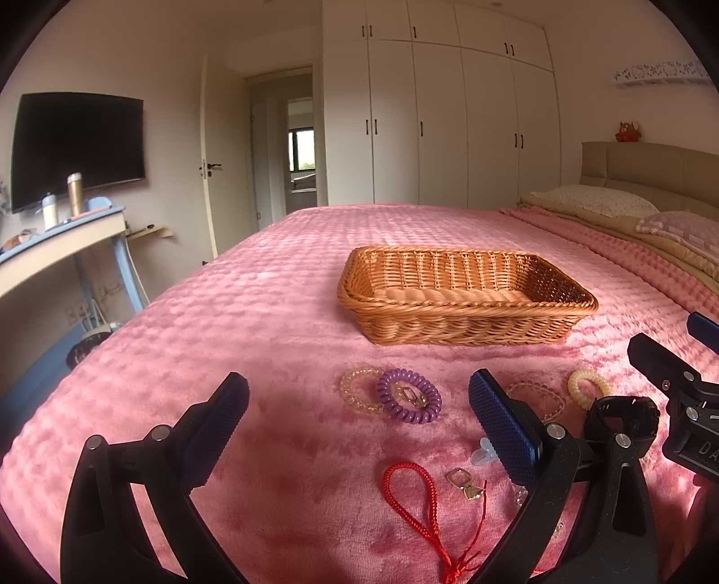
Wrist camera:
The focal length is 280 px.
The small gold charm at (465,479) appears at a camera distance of 0.14m.
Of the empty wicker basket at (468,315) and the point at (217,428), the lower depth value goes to the point at (217,428).
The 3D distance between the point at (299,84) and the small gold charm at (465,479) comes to 3.72m.
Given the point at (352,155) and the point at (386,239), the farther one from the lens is the point at (352,155).
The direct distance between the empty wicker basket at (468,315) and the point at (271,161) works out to 4.04m.
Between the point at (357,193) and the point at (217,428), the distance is 2.15m.
